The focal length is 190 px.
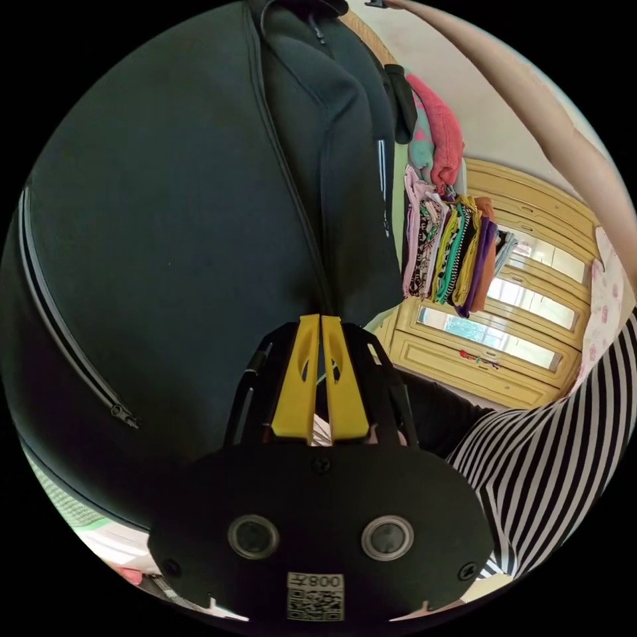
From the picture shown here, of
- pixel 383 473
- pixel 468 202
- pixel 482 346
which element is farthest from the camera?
pixel 482 346

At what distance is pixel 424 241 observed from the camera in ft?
1.49

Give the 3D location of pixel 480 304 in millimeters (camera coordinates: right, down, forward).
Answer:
(475, -55, 441)

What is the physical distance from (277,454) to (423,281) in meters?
0.57

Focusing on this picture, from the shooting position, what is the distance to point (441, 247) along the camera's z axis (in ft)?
1.43

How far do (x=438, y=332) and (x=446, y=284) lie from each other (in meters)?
0.87

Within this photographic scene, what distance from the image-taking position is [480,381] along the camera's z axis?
3.585 ft

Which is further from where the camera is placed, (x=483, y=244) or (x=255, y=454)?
(x=483, y=244)

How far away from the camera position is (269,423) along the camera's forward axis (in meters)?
0.06

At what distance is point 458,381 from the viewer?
1203 millimetres

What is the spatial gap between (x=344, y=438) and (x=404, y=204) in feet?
1.79

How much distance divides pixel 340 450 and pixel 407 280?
1.829ft

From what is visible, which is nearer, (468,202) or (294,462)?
(294,462)

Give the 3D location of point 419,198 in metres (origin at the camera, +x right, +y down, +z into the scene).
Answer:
(0.270, -0.349, 0.410)

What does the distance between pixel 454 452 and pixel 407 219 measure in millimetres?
542

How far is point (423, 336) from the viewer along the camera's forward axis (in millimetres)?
1247

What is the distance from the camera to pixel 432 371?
1293 mm

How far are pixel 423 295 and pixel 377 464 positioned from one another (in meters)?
0.56

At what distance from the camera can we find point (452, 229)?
16.61 inches

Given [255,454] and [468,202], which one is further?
[468,202]

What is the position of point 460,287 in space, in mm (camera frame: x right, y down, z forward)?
(389, -100, 436)

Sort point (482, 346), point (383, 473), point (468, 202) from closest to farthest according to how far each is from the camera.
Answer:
point (383, 473), point (468, 202), point (482, 346)

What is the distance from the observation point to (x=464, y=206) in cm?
37.9
